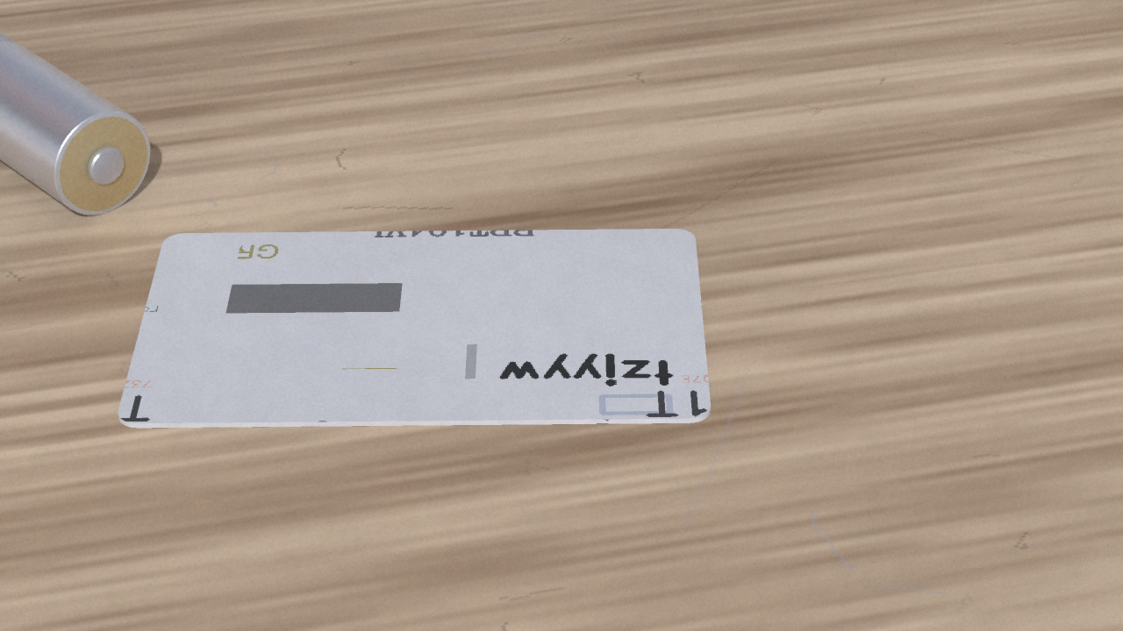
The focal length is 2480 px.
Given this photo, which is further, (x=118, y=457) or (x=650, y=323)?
(x=650, y=323)

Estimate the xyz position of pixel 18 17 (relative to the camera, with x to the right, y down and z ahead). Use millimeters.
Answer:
(-104, -57, 474)

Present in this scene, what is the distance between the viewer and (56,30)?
0.469 m

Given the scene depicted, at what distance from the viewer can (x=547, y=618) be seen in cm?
32.1

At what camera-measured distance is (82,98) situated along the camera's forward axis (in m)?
0.406

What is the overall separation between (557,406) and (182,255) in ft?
0.243

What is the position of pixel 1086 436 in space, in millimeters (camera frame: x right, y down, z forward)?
(75, 17, 354)

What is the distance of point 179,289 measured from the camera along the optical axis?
388mm

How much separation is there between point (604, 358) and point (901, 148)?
84 mm

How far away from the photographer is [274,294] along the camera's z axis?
387mm

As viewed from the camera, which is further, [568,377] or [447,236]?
[447,236]

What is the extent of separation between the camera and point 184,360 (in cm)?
37.1

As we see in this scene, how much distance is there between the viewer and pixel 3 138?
1.346 ft

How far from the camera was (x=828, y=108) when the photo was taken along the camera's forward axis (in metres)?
0.439

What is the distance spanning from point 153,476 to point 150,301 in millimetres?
46

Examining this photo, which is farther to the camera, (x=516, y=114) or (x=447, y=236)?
(x=516, y=114)

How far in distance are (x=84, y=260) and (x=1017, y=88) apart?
0.168m
